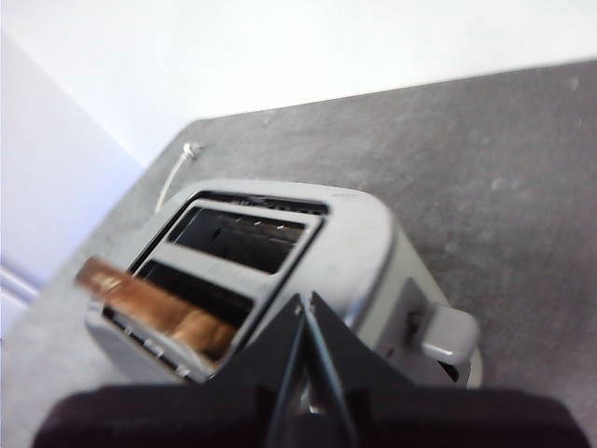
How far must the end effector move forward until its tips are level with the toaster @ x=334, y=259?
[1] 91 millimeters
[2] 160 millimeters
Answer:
1
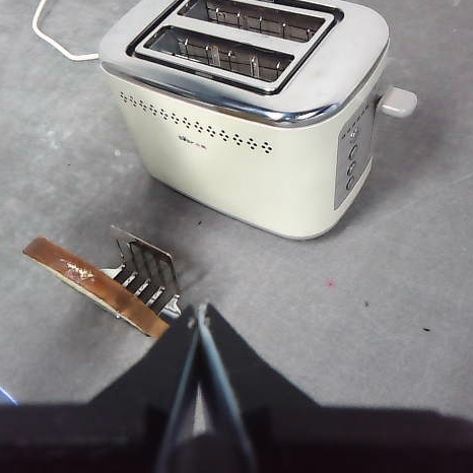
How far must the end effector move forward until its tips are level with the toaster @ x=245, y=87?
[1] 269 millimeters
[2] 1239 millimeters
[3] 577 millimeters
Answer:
1
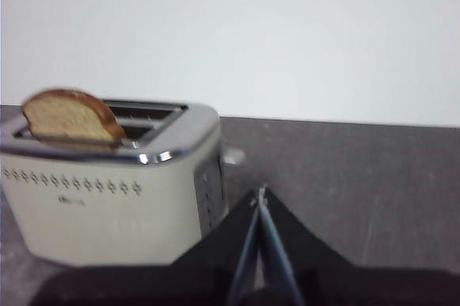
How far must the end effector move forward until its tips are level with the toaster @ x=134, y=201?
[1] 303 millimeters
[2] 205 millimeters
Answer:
2
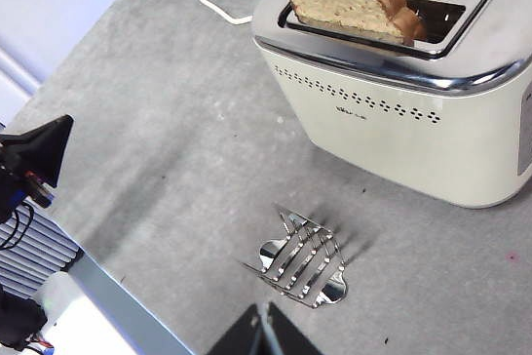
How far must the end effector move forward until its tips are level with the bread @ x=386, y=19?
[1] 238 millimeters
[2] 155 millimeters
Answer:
1
